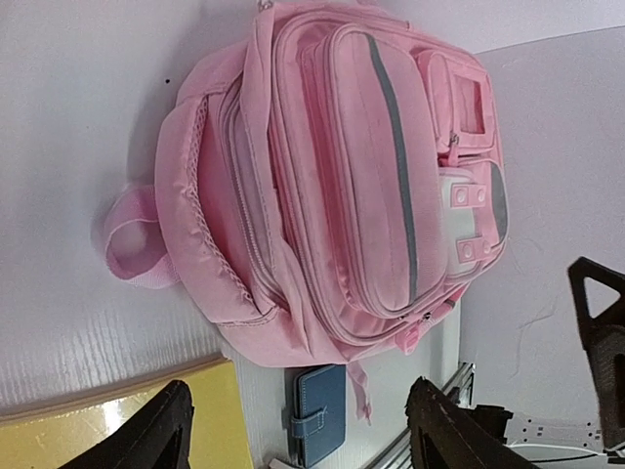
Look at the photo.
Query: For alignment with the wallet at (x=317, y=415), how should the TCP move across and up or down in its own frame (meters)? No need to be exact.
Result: 0.01 m to the right and 0.19 m down, then it's aligned.
